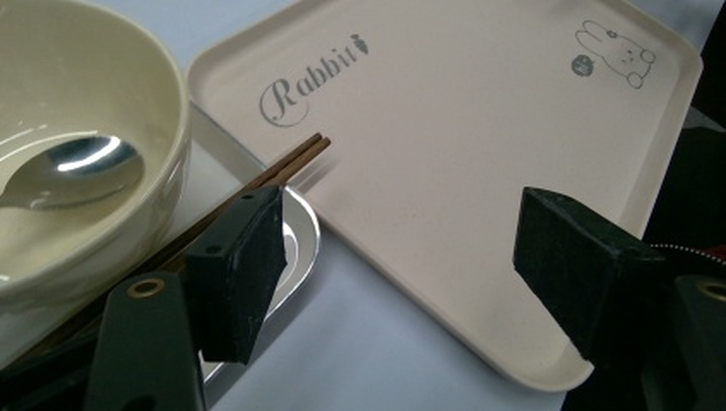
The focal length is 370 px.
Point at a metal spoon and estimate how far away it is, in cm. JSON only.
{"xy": [89, 166], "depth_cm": 15.7}
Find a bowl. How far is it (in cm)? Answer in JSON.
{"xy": [91, 79], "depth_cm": 16.0}
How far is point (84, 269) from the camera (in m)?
0.107
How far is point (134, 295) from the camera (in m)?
0.066
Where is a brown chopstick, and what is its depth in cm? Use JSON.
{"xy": [165, 261], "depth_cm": 16.3}
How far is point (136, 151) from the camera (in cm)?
17.3
